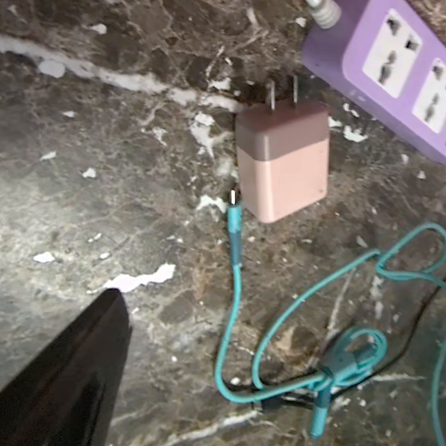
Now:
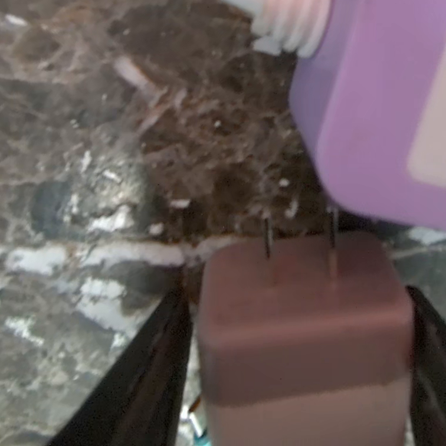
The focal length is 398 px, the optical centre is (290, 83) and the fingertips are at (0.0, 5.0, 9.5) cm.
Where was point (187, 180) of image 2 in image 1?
[256, 72]
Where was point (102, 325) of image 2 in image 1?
[197, 141]
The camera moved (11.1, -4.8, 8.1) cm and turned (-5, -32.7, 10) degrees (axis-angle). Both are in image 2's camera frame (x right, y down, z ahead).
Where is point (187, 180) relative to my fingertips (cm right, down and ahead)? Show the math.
Match in image 1: (256, 72)
Lens distortion: small
Without the rotation = (256, 72) rotated by (5, 32.7, -10) degrees = (494, 17)
Parallax in x = 494 - 187 = 307 px
Pixels from centre = 494 - 290 = 204 px
Depth = (focal length * move right - pixels from centre * move ahead) / parallax = (398 * 11.1 - 204 * 8.1) / 307 = (4417.8 - 1652.4) / 307 = 2765.4 / 307 = 9.0 cm
Right of the camera = (x - centre x) * depth / focal length = (187 - 290) * 9.0 / 398 = -2.3 cm
Down from the camera = (y - centre y) * depth / focal length = (180 - 83) * 9.0 / 398 = 2.2 cm
From the fingertips = (right, down, depth) - fingertips = (-2.3, 2.2, 9.0) - (0.0, 5.0, 9.5) = (-2.3, -2.8, -0.5) cm
Would the fingertips close on that exact spot? no
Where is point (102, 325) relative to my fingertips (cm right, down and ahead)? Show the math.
Match in image 1: (197, 141)
Lens distortion: small
Without the rotation = (197, 141) rotated by (5, 32.7, -10) degrees = (439, 102)
Parallax in x = 439 - 102 = 337 px
Pixels from centre = 439 - 290 = 149 px
Depth = (focal length * move right - pixels from centre * move ahead) / parallax = (398 * 11.1 - 149 * 8.1) / 337 = (4417.8 - 1206.9) / 337 = 3210.9 / 337 = 9.5 cm
Right of the camera: about -4.5 cm
Down from the camera: about 5.5 cm
From the fingertips = (right, down, depth) - fingertips = (-4.5, 5.5, 9.5) - (0.0, 5.0, 9.5) = (-4.5, 0.5, 0.0) cm
Would the fingertips close on that exact spot? maybe
